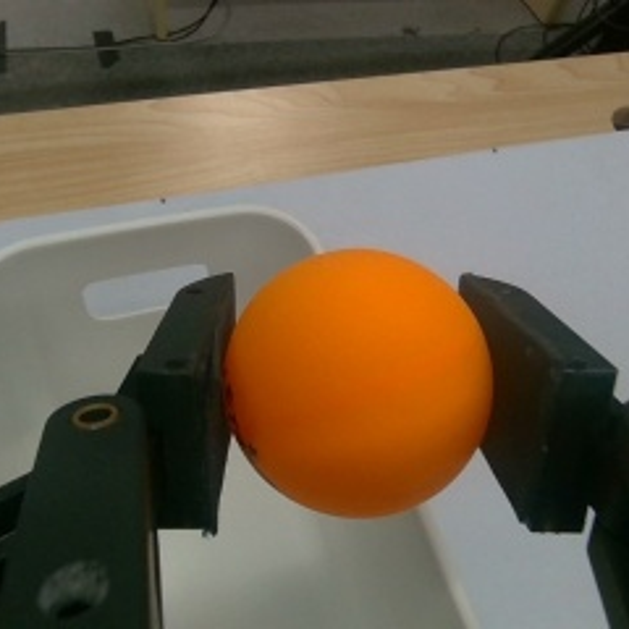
Question: Planning a pinch grasp: is the orange ball narrower than the 0.062 m finger gap? (Y/N)
Answer: Y

